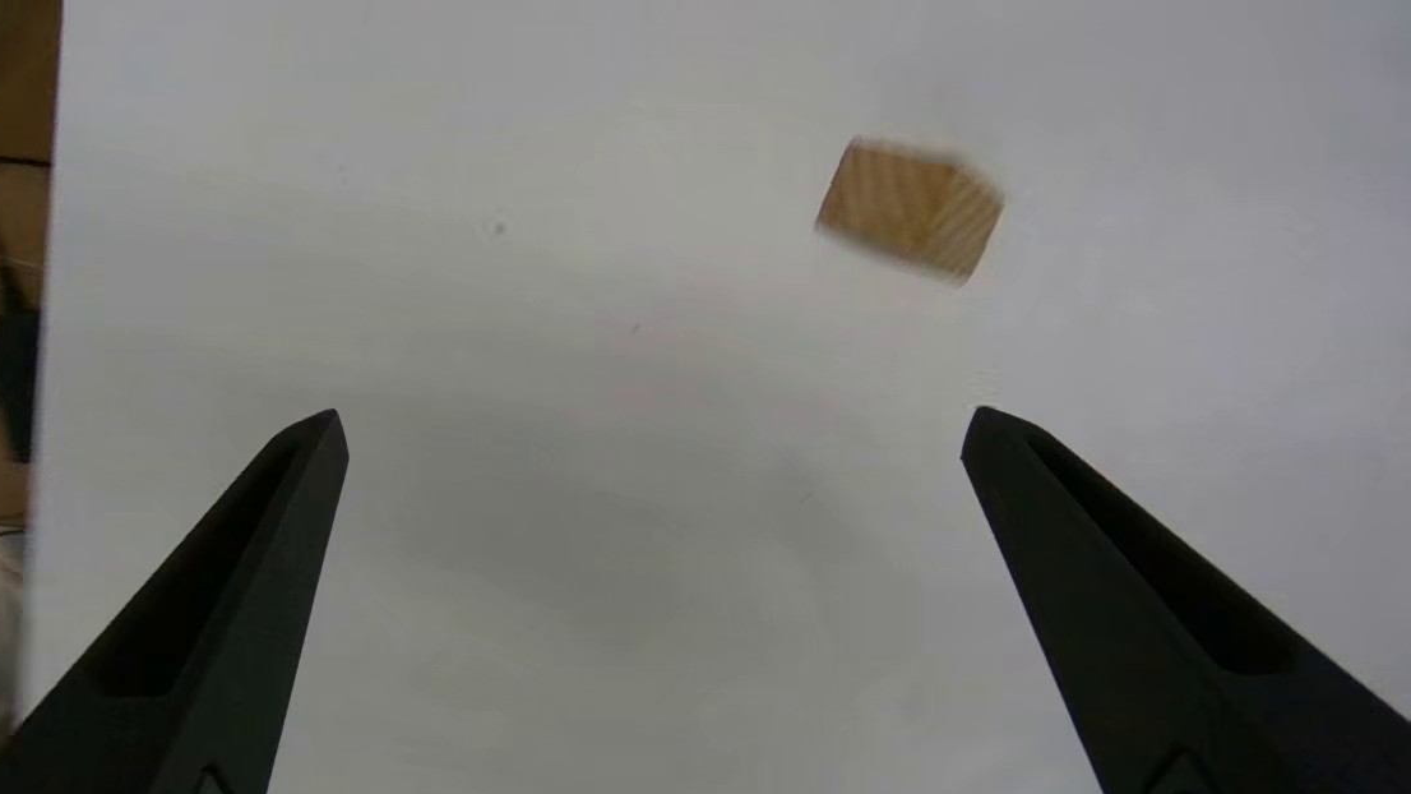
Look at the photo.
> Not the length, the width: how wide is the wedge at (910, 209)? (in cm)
About 3.1 cm.
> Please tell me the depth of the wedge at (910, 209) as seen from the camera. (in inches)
About 9.2 in.
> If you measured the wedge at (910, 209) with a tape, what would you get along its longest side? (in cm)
About 4.9 cm.
